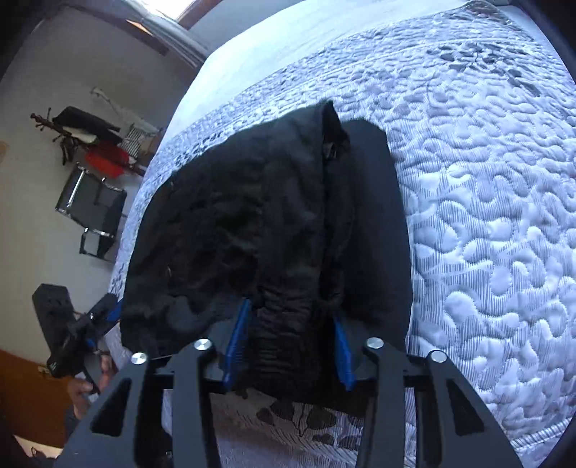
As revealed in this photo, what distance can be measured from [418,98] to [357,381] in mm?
265

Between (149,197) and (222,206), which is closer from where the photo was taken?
(222,206)

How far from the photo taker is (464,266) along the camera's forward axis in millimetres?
112

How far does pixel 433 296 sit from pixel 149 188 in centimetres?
72.1

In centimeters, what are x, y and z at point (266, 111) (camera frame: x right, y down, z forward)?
(-3.7, -23.6, 33.7)

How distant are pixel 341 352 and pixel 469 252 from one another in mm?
114

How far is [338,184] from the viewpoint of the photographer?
12.1cm

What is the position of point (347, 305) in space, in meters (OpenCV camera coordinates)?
(0.033, 0.033, 0.116)

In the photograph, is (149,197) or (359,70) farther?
(149,197)

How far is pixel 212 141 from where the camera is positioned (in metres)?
0.409

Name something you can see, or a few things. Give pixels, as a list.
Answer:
- pants [252, 230]
- quilt [486, 215]

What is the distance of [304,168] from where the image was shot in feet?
0.371

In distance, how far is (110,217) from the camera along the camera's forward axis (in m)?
1.322

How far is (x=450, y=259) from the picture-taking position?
121 millimetres

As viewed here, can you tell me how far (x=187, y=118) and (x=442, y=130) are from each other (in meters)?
0.765

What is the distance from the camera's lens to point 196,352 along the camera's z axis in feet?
0.226

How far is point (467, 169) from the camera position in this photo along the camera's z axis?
0.124 metres
